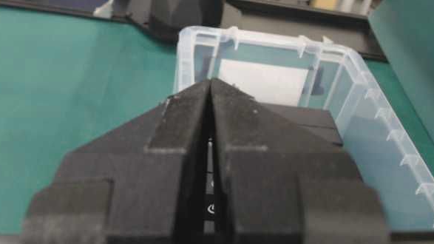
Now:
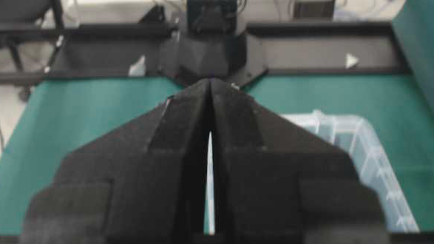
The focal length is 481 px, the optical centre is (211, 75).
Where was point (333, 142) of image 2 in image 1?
[315, 72]
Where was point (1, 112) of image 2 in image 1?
out of view
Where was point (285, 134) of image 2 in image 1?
on the gripper
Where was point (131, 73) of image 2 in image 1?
[96, 13]
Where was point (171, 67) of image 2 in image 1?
[140, 15]
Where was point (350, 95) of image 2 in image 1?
hidden
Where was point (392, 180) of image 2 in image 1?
[382, 101]
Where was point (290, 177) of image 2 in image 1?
on the gripper
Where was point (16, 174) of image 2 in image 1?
out of view
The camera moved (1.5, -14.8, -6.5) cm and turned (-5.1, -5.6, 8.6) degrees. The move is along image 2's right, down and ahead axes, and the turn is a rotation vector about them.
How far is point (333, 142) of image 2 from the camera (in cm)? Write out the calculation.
Match in image 1: (315, 72)
Lens distortion: small
Without the rotation = (315, 72) rotated by (5.1, 5.6, -8.6) degrees = (361, 9)
Parallax in y = 9 − 142 = -133 px
Pixels from centre = 9 − 75 = -66 px
Depth = (focal length × move down − pixels from centre × move ahead) / parallax = (481 × (-14.8) − (-66) × (-6.5)) / (-133) = (-7118.8 − 429) / (-133) = -7547.8 / (-133) = 56.8 cm
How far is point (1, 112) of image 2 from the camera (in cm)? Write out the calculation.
Match in image 1: out of view, so can't triangulate
Depth ≈ 182.8 cm
